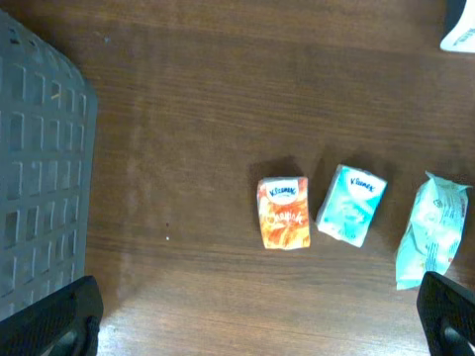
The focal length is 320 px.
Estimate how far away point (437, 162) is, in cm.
36.2
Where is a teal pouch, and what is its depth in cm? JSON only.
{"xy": [431, 238], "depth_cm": 32.4}
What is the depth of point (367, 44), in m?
0.359
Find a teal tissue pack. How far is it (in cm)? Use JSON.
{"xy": [356, 188], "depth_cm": 33.8}
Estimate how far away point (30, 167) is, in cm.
25.6
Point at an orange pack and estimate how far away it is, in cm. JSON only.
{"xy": [282, 192], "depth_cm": 34.5}
